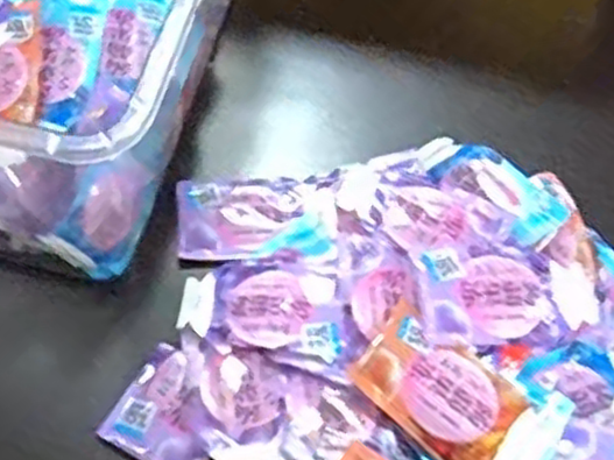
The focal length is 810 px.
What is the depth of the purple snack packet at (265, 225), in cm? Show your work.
Endpoints: (177, 224), (333, 216)
Real size: about 7.9 cm
Apparent size = sqrt((333 - 177)^2 + (224 - 216)^2) = 156 px
Distance = focal length * real size / apparent size = 810 * 7.9 / 156 = 41.0 cm
